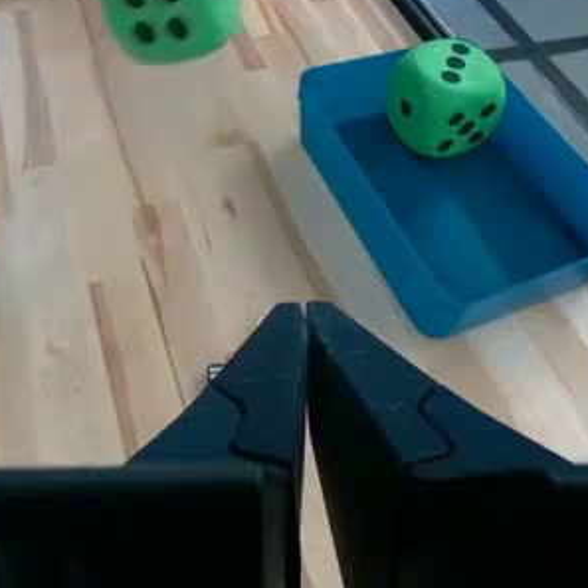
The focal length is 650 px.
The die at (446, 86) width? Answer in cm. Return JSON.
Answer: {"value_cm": 10.0}
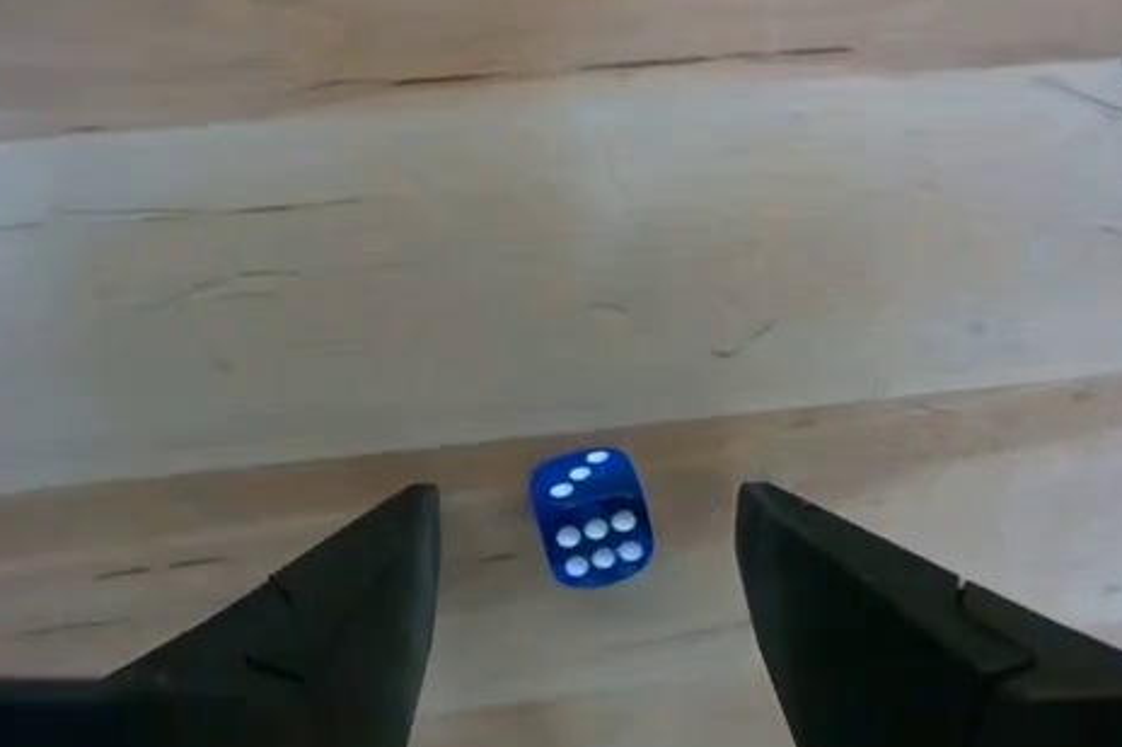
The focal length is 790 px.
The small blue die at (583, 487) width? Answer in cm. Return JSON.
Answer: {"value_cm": 1.4}
